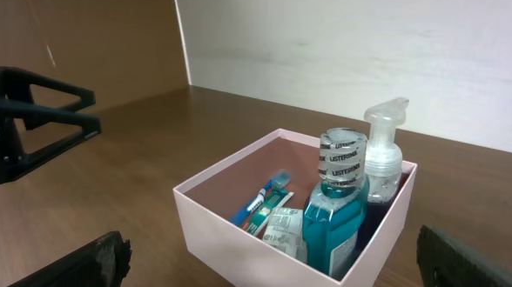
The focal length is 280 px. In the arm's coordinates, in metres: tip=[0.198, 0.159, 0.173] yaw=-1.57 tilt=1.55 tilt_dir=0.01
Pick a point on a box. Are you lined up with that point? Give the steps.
Box: pixel (267, 274)
Going straight down, the gripper lands: below the picture
Gap right in the picture ~ -0.002 m
Gap up in the picture ~ 0.096 m
Picture right, in the arm's axes = (cos(yaw), sin(yaw)) = (cos(-1.57), sin(-1.57)) = (0.001, -1.000)
Picture up, in the arm's axes = (-sin(yaw), cos(yaw)) = (1.000, 0.001)
Move = gap right * picture right + gap up * picture up = -0.002 * (0.001, -1.000) + 0.096 * (1.000, 0.001) = (0.096, 0.002) m
Target = tip + move = (0.198, 0.159) + (0.096, 0.002) = (0.294, 0.161) m
Distance to move = sqrt(0.096**2 + 0.002**2) = 0.096 m
Lined up (within 0.02 m)? 0.096 >= 0.02, so no
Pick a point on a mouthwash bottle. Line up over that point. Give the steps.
Mouthwash bottle: pixel (335, 208)
Going straight down, the gripper lands: below the picture
Gap right in the picture ~ 0.048 m
Gap up in the picture ~ 0.085 m
Picture right, in the arm's axes = (cos(yaw), sin(yaw)) = (cos(-1.57), sin(-1.57)) = (0.001, -1.000)
Picture up, in the arm's axes = (-sin(yaw), cos(yaw)) = (1.000, 0.001)
Move = gap right * picture right + gap up * picture up = 0.048 * (0.001, -1.000) + 0.085 * (1.000, 0.001) = (0.085, -0.048) m
Target = tip + move = (0.198, 0.159) + (0.085, -0.048) = (0.283, 0.111) m
Distance to move = sqrt(0.085**2 + (-0.048)**2) = 0.098 m
Lined up already (within 0.02 m)? 0.098 >= 0.02, so no
